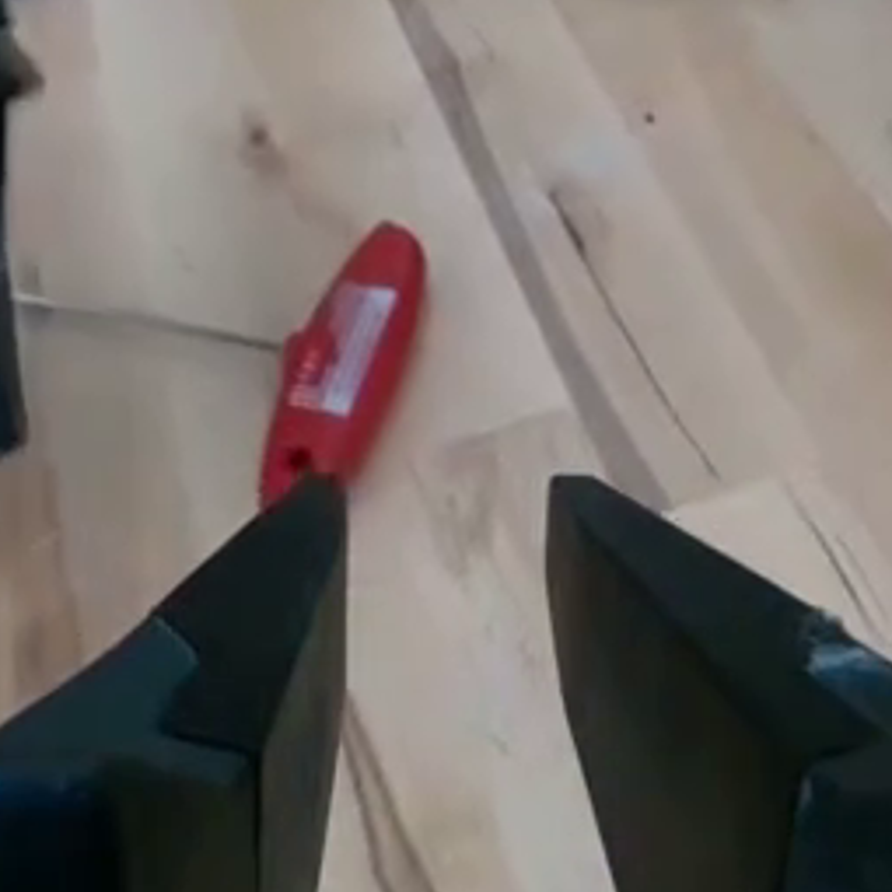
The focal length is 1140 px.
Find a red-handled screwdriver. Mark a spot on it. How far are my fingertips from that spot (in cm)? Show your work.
Where the fingertips would meet: at (453, 511), depth ≈ 10.9 cm
Red-handled screwdriver: at (341, 358), depth ≈ 25.8 cm
Ahead = object depth − fingertip depth = 25.8 − 10.9 = 14.9 cm
Right of the fingertips ≈ -1.1 cm
Down from the fingertips ≈ -0.9 cm
Straight-line distance = √(ahead² + right² + down²) = √(14.9² + (-1.1)² + (-0.9)²) = 15.0 cm
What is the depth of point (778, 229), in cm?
27.5
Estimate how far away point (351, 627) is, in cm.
23.6
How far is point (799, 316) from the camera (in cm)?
26.0
